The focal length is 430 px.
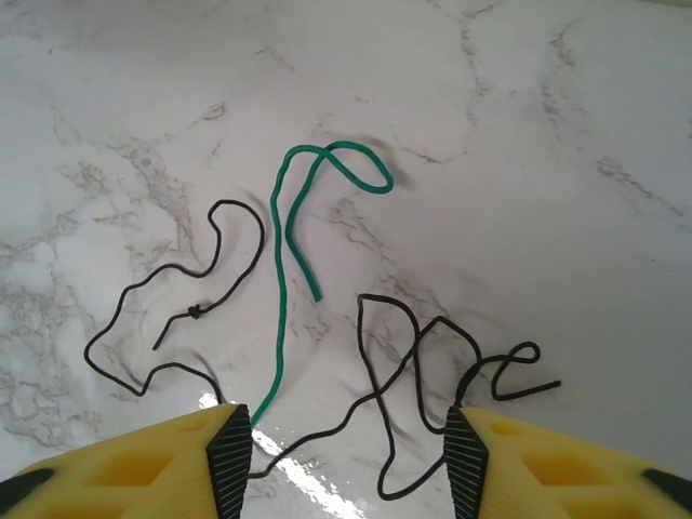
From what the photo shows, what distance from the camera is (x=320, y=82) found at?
188 millimetres

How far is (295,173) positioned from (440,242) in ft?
0.228

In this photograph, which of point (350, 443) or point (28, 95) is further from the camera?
point (28, 95)

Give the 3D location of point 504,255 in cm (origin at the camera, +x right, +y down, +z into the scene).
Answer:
(5.6, -0.3, 15.1)

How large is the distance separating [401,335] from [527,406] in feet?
0.156

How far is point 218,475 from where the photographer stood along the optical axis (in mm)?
74

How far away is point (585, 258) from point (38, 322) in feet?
0.835

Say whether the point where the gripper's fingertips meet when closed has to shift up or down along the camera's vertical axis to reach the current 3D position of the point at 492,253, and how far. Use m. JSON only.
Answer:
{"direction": "up", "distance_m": 0.039}

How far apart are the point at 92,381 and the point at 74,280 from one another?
53 millimetres

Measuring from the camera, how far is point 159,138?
214 millimetres

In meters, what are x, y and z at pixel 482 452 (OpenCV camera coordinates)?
(0.022, 0.031, 0.069)

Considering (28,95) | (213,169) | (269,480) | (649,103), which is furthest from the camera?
(28,95)

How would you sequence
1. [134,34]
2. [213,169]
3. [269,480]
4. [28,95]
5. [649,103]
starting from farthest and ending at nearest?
[28,95] > [134,34] > [213,169] > [269,480] > [649,103]

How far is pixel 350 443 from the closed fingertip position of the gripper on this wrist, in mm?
71

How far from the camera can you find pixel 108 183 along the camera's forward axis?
22.0 centimetres

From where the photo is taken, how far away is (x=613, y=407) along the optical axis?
0.133 metres

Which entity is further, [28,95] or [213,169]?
[28,95]

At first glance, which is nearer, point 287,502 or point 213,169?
point 287,502

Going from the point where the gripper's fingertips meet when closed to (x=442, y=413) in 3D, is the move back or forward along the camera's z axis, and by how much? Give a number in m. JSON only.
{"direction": "forward", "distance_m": 0.055}

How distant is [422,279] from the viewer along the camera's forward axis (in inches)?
6.26

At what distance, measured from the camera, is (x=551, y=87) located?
15.5cm

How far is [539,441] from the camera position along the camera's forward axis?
7.2cm

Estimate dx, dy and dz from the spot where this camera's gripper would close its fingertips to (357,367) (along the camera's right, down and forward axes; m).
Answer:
(0.004, 0.004, 0.068)

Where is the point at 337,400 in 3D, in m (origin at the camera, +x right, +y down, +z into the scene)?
(-0.003, 0.052, 0.162)

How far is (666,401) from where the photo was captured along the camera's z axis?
12.8cm

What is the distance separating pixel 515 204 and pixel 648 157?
0.044 meters

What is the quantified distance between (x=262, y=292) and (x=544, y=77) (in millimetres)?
138
